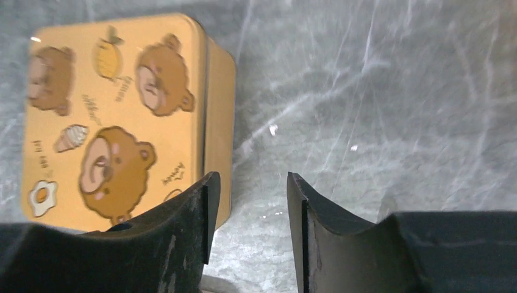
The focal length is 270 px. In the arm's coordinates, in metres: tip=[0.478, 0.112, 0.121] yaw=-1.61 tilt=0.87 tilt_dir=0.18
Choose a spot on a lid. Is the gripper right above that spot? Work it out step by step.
Lid: pixel (115, 123)
Where the gripper would land: (287, 161)
Gap right in the picture ≈ -0.136 m
Gap up in the picture ≈ 0.036 m
Picture right, in the arm's axes = (cos(yaw), sin(yaw)) = (cos(-1.61), sin(-1.61)) = (-0.039, -0.999)
Picture up, in the arm's axes = (-sin(yaw), cos(yaw)) = (0.999, -0.039)
Move = gap right × picture right + gap up × picture up = -0.136 × (-0.039, -0.999) + 0.036 × (0.999, -0.039) = (0.041, 0.134) m
Goal = tip + move = (0.478, 0.112) + (0.041, 0.134) = (0.519, 0.246) m
Distance to move = √(0.041² + 0.134²) = 0.140 m
Lined up (within 0.02 m)? 0.140 ≥ 0.02, so no
